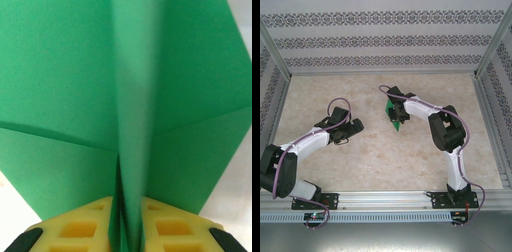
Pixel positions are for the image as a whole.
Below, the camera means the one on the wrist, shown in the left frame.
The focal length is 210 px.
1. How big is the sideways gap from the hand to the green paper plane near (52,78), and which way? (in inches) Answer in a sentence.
Centering the tool tip on the green paper plane near (52,78) calls for a sideways translation of 1.2 inches to the left.
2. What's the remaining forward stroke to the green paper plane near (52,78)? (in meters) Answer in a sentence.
The axial distance from the jaws to the green paper plane near (52,78) is 0.017 meters.
